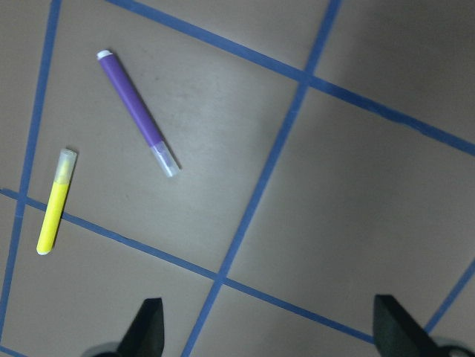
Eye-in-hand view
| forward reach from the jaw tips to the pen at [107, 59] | 0.18 metres |
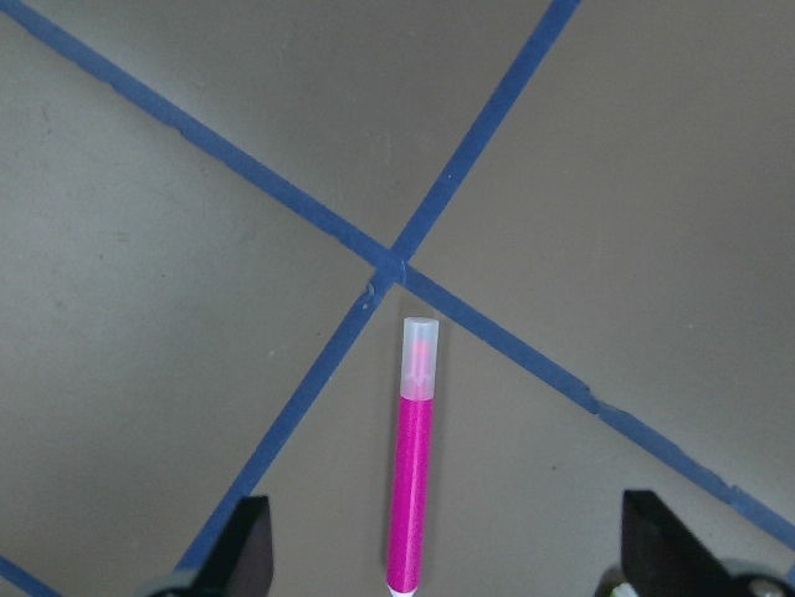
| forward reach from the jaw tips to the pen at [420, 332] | 0.09 metres |
